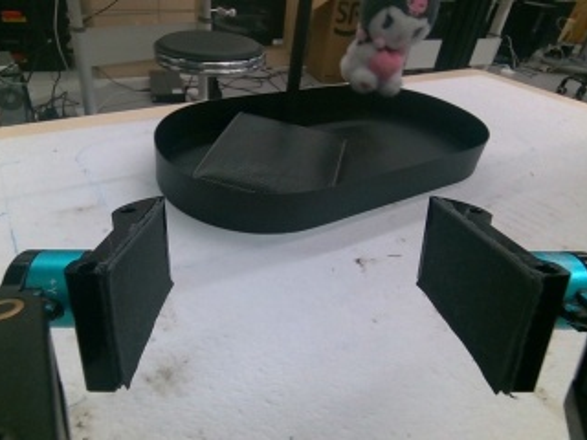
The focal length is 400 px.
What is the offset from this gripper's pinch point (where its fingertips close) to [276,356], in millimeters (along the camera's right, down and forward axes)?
(-8, 54, 65)

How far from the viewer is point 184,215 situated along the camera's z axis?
0.255 meters

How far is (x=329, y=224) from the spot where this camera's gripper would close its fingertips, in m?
0.154

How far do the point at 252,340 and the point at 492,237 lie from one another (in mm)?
126

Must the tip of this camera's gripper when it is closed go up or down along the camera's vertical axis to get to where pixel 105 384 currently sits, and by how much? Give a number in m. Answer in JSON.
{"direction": "down", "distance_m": 0.026}

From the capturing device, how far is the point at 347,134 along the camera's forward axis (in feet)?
1.284

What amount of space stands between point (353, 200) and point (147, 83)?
2.302 meters

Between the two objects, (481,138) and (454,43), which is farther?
(454,43)

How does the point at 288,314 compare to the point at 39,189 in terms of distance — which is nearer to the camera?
the point at 288,314

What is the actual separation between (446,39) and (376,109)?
1219 mm

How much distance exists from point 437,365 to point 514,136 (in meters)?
0.340

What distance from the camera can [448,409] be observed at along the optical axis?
0.561ft

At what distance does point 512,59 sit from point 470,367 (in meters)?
4.047

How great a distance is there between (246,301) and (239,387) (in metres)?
0.048

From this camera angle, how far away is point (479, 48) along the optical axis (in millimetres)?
2264

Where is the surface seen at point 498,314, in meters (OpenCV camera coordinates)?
(0.040, 0.019, 0.082)

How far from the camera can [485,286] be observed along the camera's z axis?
87 mm

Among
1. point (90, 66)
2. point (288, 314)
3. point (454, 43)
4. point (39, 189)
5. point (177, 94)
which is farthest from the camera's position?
point (177, 94)

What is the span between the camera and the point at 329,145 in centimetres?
33.8

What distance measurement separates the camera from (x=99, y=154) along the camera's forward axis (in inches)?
11.96

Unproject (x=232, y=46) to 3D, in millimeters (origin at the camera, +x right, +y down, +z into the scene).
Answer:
(-178, -499, 1131)

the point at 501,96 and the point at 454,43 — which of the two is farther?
the point at 454,43

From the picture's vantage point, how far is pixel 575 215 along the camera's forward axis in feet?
1.042

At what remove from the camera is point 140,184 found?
0.277 metres

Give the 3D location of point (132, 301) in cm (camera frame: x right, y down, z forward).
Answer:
(-3.5, 1.8, 8.3)

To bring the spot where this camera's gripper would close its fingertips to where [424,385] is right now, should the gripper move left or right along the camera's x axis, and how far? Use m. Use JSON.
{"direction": "right", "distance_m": 0.057}

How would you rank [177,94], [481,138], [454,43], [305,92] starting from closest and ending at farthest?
1. [481,138]
2. [305,92]
3. [454,43]
4. [177,94]
